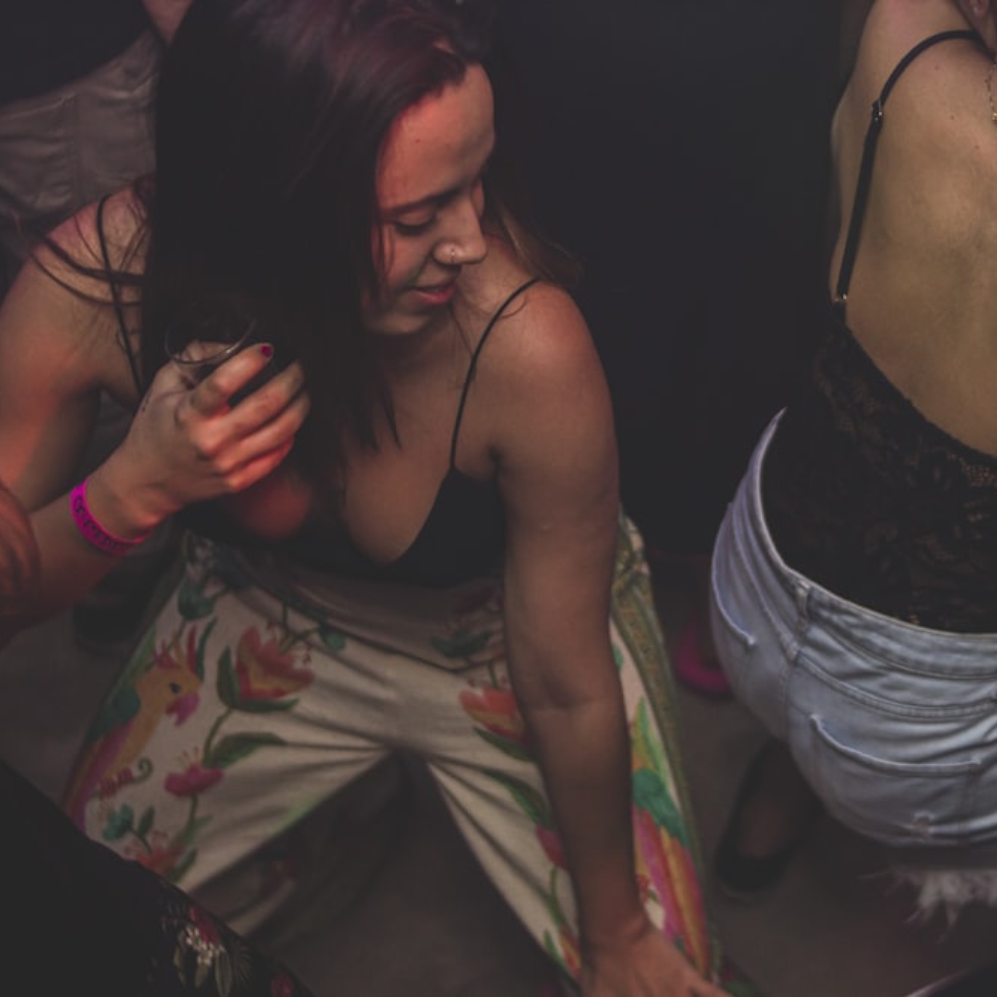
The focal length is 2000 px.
depth reading for the black lace top located at (914, 471):
141 cm.
estimated depth of the light blue denim shorts:
149 cm.
measured depth of the black shoe located at (740, 864):
181 cm.
